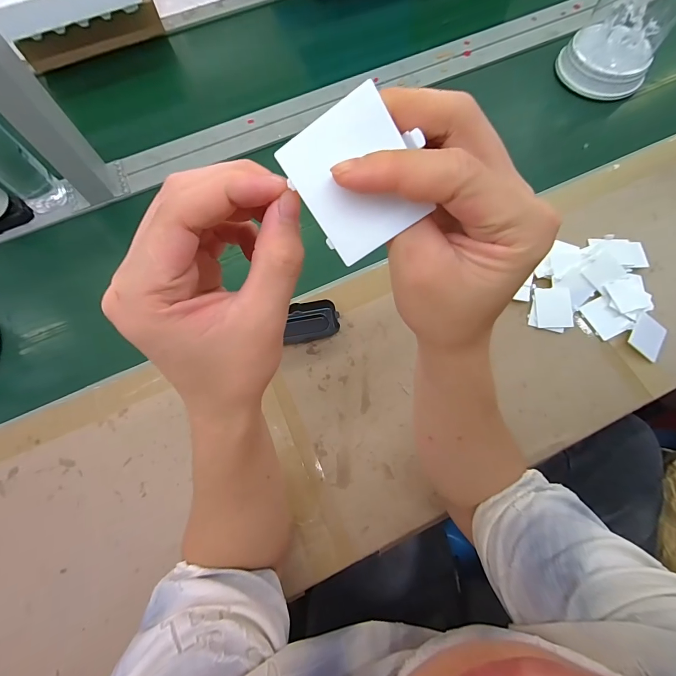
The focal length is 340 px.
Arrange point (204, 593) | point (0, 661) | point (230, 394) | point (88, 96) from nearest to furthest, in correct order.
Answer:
point (230, 394) < point (204, 593) < point (0, 661) < point (88, 96)

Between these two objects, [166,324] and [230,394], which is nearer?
[166,324]

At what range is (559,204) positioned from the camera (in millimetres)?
551

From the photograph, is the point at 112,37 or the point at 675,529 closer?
the point at 675,529

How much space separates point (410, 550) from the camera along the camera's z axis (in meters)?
0.497

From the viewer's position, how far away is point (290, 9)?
2.543 feet

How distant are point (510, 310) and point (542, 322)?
44 mm

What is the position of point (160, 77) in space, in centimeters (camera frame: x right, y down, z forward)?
(-39.1, -57.3, 75.6)

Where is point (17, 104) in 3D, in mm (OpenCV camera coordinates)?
(-390, -284, 418)

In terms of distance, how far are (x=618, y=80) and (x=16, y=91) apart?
92.9cm

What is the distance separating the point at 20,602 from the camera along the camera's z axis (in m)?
0.387

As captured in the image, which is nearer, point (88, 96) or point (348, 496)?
point (348, 496)

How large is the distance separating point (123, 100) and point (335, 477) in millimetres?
888

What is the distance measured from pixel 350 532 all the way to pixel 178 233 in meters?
0.383

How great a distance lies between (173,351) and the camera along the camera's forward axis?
15.4 cm

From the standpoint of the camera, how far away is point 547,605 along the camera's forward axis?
0.239 meters

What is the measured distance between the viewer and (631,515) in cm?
43.7

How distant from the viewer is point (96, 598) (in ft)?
1.279

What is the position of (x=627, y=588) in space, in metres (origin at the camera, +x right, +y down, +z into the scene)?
(0.185, 0.160, 0.218)

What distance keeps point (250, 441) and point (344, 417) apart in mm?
243

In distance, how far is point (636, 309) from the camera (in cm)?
46.9

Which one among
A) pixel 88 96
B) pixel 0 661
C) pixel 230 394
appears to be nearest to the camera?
pixel 230 394

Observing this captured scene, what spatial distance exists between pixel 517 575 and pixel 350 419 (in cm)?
23.3
